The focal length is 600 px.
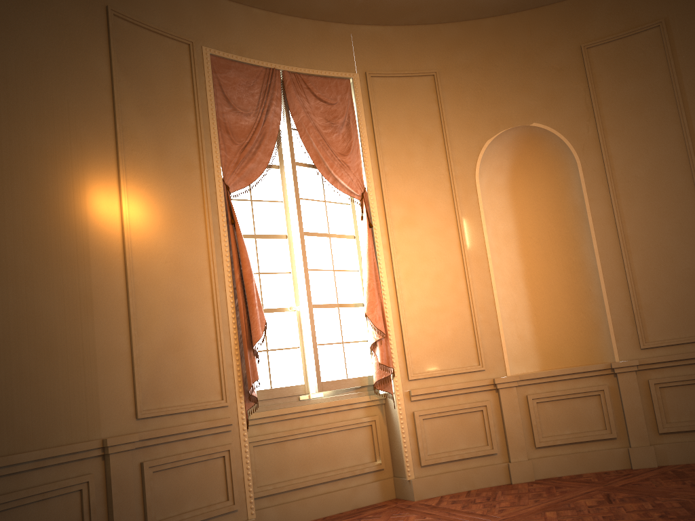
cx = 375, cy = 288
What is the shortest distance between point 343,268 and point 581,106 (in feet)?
8.66

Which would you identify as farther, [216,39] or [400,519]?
[216,39]

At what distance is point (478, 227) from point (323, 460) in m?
2.44

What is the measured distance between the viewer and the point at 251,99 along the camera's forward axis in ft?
16.2

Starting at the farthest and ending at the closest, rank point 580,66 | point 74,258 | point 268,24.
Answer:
point 580,66 > point 268,24 > point 74,258

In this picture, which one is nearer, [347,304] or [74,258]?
[74,258]

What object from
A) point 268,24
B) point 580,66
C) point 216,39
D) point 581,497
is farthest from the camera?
point 580,66

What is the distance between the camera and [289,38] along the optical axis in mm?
5264

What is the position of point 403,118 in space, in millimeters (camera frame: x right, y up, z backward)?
(259, 1561, -5528)

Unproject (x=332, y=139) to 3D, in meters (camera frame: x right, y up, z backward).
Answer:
(-0.38, 1.31, -5.28)

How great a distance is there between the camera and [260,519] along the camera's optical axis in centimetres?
449

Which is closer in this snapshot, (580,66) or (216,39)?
(216,39)

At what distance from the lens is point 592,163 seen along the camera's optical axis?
5412mm

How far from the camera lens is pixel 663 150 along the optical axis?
17.1 feet

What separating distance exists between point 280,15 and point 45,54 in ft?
7.27

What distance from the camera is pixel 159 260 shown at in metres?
4.10

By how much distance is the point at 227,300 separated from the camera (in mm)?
4433

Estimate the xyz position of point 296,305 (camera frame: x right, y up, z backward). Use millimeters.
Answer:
(-651, -144, -5003)

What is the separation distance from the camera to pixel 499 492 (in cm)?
479

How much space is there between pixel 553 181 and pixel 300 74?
2.58 m

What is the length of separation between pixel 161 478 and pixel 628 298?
3.97 m

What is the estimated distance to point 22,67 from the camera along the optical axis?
3.50 m

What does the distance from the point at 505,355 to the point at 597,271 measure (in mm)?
1108
